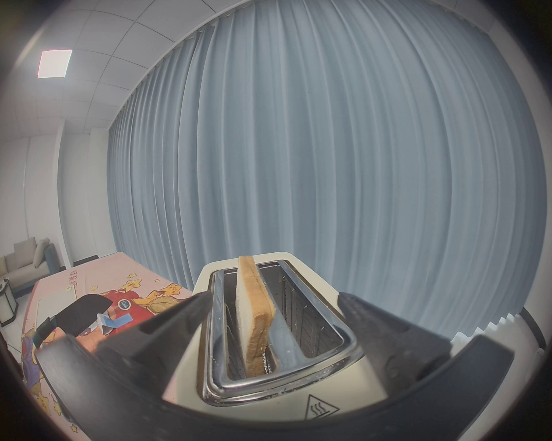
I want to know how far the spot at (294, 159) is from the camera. 67.1cm
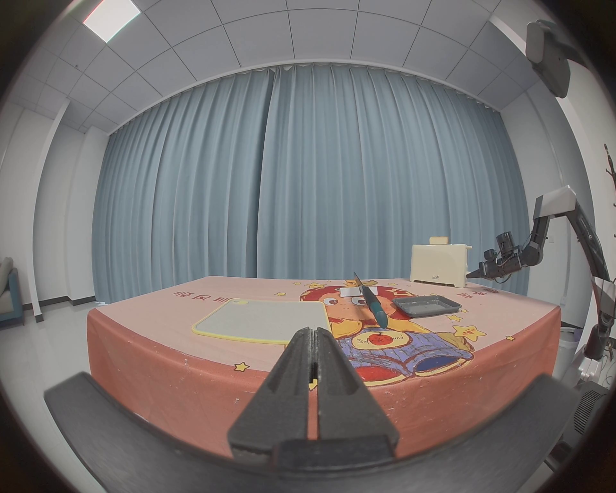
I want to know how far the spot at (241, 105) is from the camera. 125.3cm
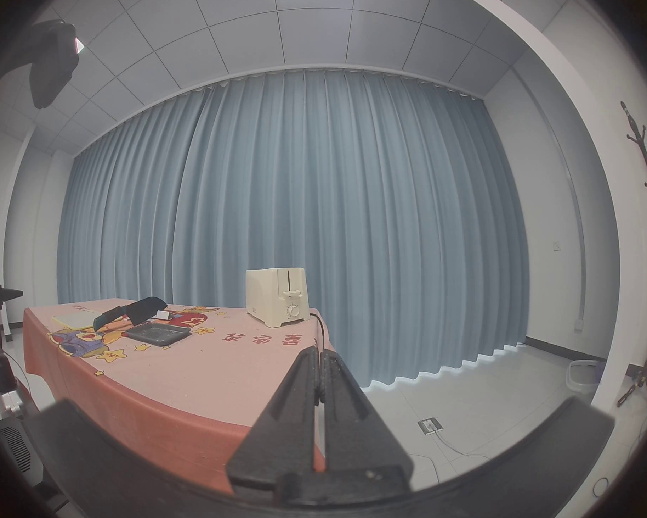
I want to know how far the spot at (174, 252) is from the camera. 115.2cm
